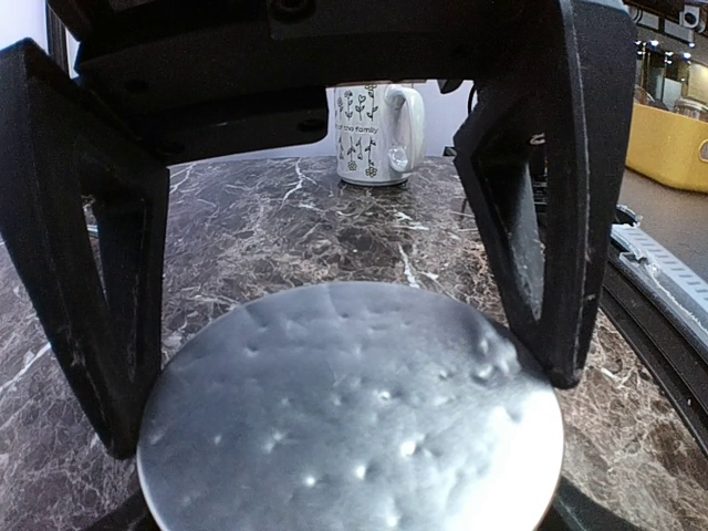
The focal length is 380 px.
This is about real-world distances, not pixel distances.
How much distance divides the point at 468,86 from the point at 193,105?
24.71 inches

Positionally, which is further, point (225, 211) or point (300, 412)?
point (225, 211)

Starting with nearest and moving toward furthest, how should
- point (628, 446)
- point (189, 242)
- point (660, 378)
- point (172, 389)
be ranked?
1. point (172, 389)
2. point (628, 446)
3. point (660, 378)
4. point (189, 242)

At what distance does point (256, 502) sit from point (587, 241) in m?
0.067

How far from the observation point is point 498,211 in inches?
3.44

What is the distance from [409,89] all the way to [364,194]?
0.376 ft

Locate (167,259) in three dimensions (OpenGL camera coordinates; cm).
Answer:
(-12.9, 0.5, -25.6)

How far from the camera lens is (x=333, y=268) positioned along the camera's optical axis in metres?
0.244

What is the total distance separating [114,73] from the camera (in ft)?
0.199

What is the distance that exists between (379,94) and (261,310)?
1.057 feet

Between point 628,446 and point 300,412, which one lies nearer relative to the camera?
point 300,412

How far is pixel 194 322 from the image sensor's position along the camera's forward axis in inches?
7.61

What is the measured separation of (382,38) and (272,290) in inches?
6.81

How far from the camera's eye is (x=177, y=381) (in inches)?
2.73

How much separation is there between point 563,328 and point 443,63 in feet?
0.213

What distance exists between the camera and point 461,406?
0.061 metres

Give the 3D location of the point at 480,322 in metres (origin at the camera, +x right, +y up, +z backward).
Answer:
(0.030, -0.013, -0.081)

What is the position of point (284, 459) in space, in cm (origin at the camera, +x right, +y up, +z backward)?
(-1.0, -3.0, -5.4)

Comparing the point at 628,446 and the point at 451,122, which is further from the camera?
the point at 451,122

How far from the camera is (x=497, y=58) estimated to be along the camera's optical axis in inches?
2.80

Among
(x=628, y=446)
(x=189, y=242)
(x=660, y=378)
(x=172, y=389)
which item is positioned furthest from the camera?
(x=189, y=242)

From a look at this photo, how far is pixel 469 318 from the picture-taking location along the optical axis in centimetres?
8.2

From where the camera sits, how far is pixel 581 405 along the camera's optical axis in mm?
135
